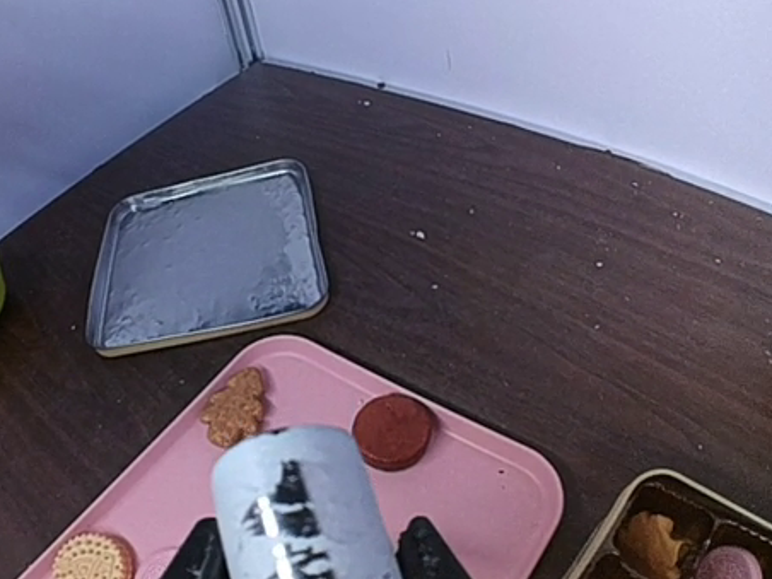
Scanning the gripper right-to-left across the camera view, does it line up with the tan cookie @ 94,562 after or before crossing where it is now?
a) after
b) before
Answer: a
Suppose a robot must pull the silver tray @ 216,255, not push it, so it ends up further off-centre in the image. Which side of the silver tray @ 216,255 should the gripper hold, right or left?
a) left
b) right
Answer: a
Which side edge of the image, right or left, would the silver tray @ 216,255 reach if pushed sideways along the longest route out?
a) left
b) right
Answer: b
